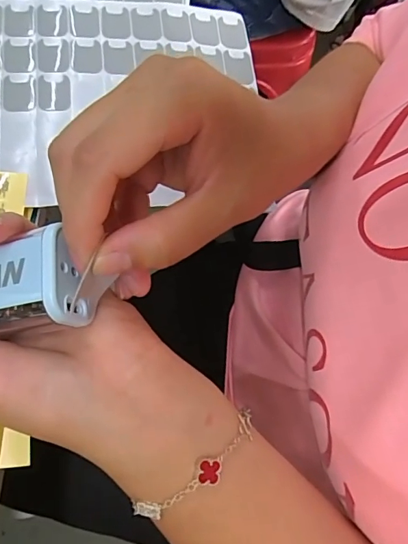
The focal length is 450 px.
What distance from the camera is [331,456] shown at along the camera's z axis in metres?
0.231

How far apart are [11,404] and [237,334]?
0.847ft

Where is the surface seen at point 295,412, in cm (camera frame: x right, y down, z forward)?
(6.4, 10.4, 34.7)

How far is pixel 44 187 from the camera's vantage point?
1.020 ft

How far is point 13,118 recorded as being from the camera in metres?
0.320

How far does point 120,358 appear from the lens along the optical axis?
0.557 feet

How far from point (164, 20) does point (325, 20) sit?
1.382 feet

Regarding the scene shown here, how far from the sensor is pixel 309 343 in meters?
0.255

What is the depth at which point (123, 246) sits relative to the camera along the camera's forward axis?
160 millimetres

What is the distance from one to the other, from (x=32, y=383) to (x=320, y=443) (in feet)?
0.505

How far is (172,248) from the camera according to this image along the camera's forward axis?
6.60 inches

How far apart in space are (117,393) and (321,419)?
12.1 centimetres

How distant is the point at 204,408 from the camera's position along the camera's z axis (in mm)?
181

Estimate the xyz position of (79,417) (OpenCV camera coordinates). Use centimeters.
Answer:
(-4.6, 5.3, 15.8)

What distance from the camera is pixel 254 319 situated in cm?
38.2

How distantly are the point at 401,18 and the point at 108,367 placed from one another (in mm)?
303

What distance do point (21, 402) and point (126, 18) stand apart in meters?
0.349

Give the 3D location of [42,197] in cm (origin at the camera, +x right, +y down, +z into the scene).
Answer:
(-11.7, -5.3, 30.8)
